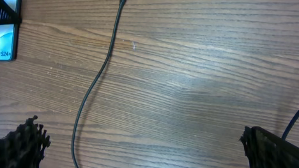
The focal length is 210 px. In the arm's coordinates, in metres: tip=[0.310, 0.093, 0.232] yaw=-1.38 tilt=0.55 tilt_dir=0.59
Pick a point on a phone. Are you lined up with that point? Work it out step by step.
Phone: pixel (1, 32)
Spot straight below the gripper: (184, 93)
Gap right in the picture ≈ -0.360 m
Gap up in the picture ≈ 0.111 m
Picture right, in the arm's axes = (cos(yaw), sin(yaw)) = (cos(-1.38), sin(-1.38)) = (0.190, -0.982)
Picture up, in the arm's axes = (-sin(yaw), cos(yaw)) = (0.982, 0.190)
Move = gap right * picture right + gap up * picture up = -0.360 * (0.190, -0.982) + 0.111 * (0.982, 0.190) = (0.041, 0.375) m
Goal = tip + move = (0.310, 0.093) + (0.041, 0.375) = (0.351, 0.468) m
Length of the move = sqrt(0.041^2 + 0.375^2) = 0.377 m
Lined up (within 0.02 m)? 0.377 >= 0.02, so no
